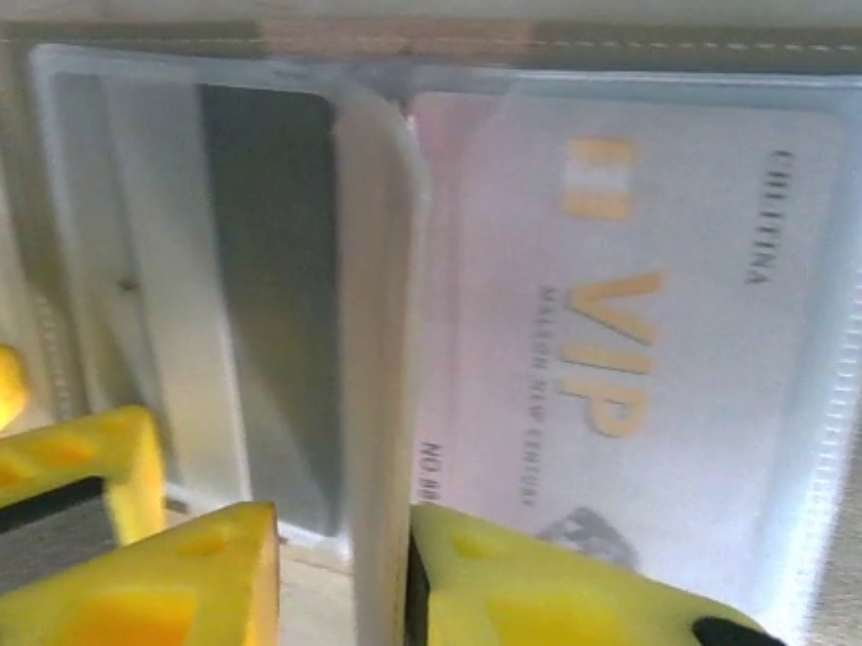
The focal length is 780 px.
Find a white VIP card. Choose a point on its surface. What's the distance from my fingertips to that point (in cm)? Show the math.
Where the fingertips would meet: pixel (338, 544), depth ≈ 9.3 cm
White VIP card: pixel (627, 248), depth ≈ 11.0 cm
Ahead = object depth - fingertip depth = 11.0 - 9.3 = 1.7 cm
Right of the fingertips ≈ 4.1 cm
Down from the fingertips ≈ -3.5 cm
Total distance = √(ahead² + right² + down²) = √(1.7² + 4.1² + (-3.5)²) = 5.7 cm
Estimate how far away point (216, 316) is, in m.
0.139
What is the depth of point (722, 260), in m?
0.106
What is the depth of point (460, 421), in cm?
12.6
